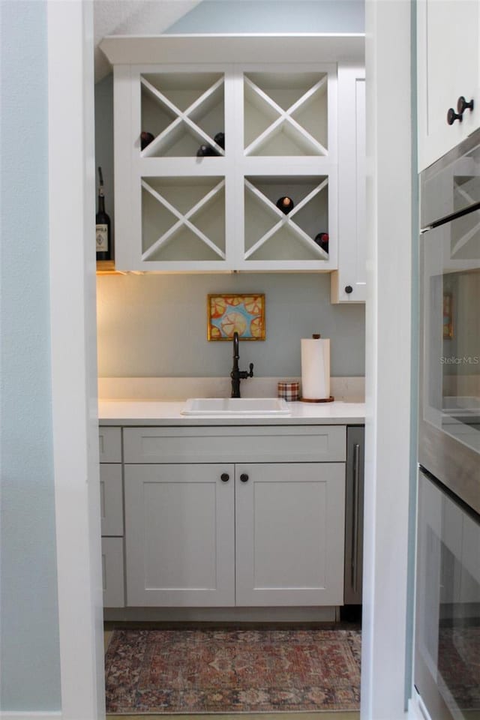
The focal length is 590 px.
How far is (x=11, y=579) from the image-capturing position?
1.53 m

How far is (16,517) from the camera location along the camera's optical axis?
4.98 ft

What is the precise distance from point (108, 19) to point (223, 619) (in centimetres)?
253

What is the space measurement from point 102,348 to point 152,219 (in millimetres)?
672

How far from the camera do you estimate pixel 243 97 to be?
263 centimetres

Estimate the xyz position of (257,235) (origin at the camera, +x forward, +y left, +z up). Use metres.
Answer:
(2.82, -0.08, 0.59)

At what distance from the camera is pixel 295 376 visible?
9.65ft

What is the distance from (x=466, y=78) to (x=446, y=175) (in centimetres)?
19

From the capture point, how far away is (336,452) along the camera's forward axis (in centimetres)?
237

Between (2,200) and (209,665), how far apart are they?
1.71m

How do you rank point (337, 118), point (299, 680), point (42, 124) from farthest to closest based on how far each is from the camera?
point (337, 118) → point (299, 680) → point (42, 124)

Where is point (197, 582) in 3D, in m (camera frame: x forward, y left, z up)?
(2.38, 0.17, -0.89)

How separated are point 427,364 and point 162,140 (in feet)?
5.71

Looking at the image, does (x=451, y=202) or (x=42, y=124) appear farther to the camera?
(x=42, y=124)

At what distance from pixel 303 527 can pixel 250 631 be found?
48 centimetres

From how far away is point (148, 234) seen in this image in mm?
2838

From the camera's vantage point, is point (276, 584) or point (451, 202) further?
point (276, 584)

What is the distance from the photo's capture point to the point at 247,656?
86.7 inches

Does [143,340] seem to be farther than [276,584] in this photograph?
Yes

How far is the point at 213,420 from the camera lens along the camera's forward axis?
92.8 inches

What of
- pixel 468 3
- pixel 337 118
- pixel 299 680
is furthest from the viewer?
pixel 337 118

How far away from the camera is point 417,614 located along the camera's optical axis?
4.87ft

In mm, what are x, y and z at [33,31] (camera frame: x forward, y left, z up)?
(1435, 499, 794)
